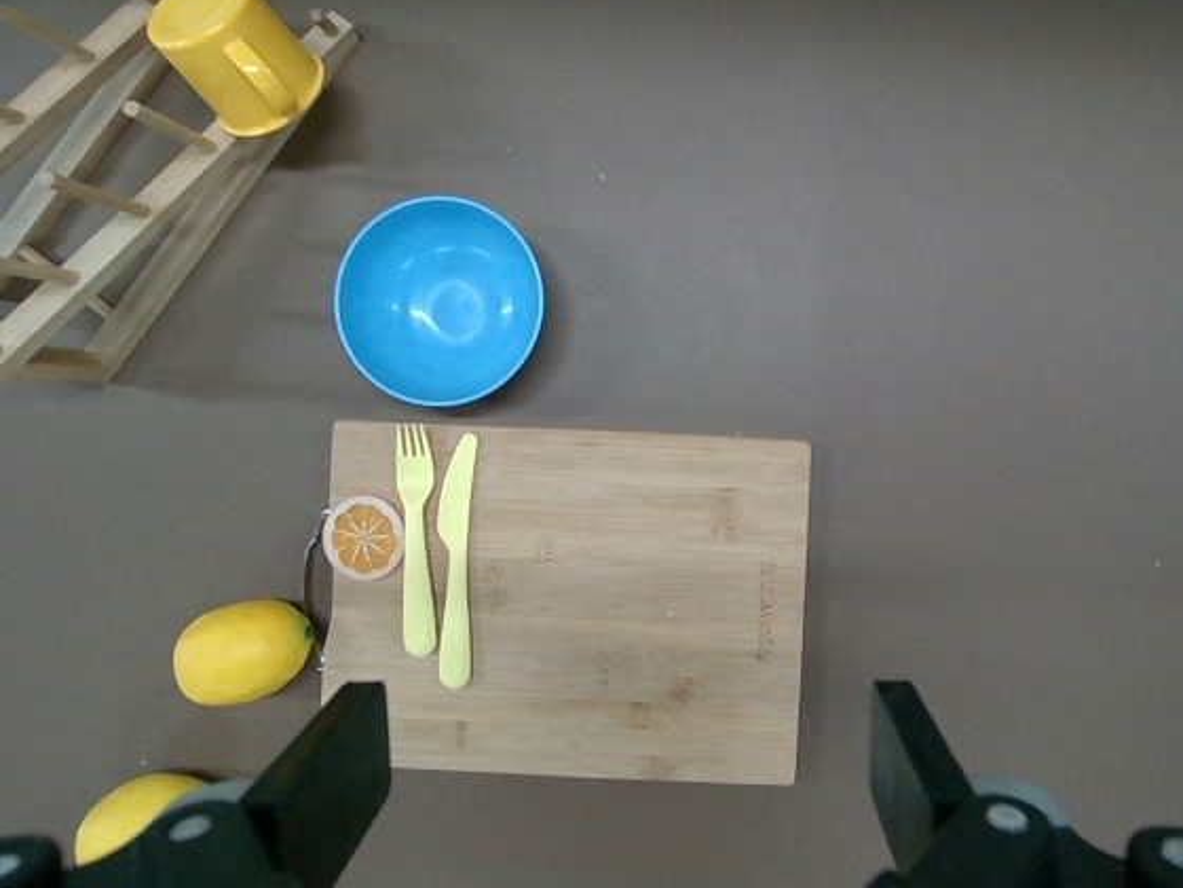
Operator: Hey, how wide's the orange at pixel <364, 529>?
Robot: 55 millimeters
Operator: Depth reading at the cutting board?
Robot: 563 millimeters
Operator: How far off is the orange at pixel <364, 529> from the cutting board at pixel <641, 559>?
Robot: 190 millimeters
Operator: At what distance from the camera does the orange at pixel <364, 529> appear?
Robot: 558 millimeters
